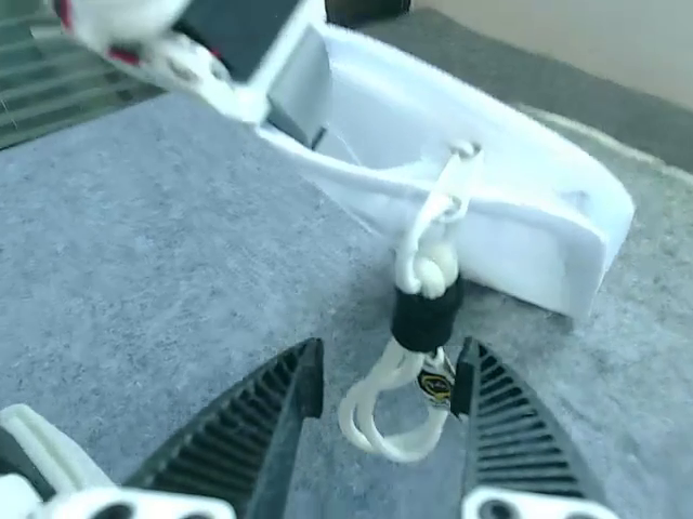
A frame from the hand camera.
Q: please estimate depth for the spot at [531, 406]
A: Maybe 3.9 in.
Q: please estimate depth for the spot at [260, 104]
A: Maybe 5.1 in.
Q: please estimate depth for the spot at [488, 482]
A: Maybe 3.1 in.
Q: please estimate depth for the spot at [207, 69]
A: Maybe 4.4 in.
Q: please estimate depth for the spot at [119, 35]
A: Maybe 4.2 in.
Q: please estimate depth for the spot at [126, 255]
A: Maybe 13.4 in.
